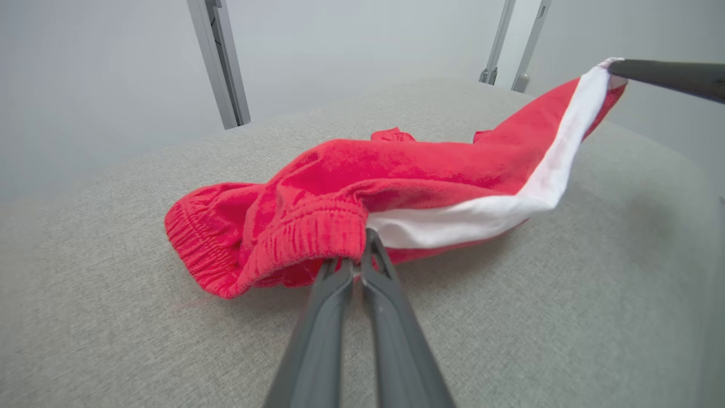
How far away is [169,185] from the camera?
0.24 m

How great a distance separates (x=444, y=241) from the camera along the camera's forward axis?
0.466 feet

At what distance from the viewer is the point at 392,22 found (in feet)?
2.43

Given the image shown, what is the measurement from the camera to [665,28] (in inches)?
26.29

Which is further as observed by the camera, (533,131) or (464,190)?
(533,131)

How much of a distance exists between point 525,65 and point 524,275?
1.13m

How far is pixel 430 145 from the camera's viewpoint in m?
0.16

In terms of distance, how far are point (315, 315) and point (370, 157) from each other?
9.4cm

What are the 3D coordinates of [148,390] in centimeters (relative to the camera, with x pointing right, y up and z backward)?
(-10.0, -8.1, -12.4)

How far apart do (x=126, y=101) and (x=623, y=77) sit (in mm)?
689

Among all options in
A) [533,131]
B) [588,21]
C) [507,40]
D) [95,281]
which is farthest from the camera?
[507,40]

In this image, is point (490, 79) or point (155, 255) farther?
point (490, 79)

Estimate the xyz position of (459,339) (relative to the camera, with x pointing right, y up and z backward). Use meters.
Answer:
(0.053, -0.067, -0.152)

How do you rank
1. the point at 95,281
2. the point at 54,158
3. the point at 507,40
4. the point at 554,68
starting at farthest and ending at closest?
the point at 507,40 > the point at 554,68 > the point at 54,158 > the point at 95,281

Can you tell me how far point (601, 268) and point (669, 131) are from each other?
936 mm

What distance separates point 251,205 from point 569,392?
0.645 feet

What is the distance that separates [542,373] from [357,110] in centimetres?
35.6

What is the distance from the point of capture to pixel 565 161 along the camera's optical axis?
0.18m

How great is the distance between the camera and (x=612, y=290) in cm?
18.4

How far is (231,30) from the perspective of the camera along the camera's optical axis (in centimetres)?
53.1

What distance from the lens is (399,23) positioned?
755mm

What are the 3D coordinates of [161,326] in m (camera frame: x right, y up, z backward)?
(-0.108, -0.059, -0.146)

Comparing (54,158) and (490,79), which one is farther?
(490,79)
